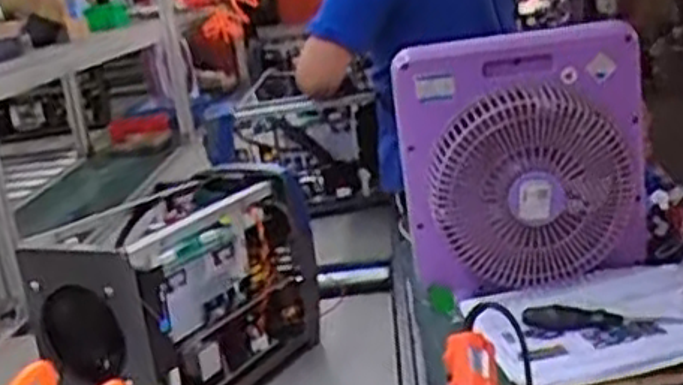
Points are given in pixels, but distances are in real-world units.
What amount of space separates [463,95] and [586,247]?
25.1 centimetres

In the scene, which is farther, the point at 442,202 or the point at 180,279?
the point at 442,202

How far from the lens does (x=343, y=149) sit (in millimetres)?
1860

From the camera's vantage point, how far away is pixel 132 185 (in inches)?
97.47

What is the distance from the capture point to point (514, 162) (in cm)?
113.3

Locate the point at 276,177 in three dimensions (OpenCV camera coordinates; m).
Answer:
(-0.083, -0.019, 1.167)

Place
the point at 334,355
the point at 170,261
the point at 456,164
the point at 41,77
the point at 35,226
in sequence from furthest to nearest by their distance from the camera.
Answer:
1. the point at 35,226
2. the point at 41,77
3. the point at 334,355
4. the point at 456,164
5. the point at 170,261

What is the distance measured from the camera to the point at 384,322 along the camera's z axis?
1327mm

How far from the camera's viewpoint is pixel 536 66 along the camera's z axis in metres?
1.135

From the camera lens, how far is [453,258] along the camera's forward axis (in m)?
1.186

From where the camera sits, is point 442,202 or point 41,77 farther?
point 41,77

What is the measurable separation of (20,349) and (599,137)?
35.39 inches

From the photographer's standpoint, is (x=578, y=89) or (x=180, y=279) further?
(x=578, y=89)

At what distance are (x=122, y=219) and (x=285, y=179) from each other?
0.213 metres

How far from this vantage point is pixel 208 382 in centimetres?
105.3

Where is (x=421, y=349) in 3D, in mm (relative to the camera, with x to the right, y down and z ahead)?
(102, 201, 1165)

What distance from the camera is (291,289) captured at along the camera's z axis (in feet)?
4.198

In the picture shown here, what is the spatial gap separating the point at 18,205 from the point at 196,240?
1215 millimetres

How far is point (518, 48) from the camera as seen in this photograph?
1147mm

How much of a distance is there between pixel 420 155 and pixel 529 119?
14.7 centimetres

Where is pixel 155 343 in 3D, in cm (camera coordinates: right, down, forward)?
(-19.7, 16.0, 97.6)

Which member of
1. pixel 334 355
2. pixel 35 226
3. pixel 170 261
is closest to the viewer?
pixel 170 261

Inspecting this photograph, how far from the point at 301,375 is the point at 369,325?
14.6cm
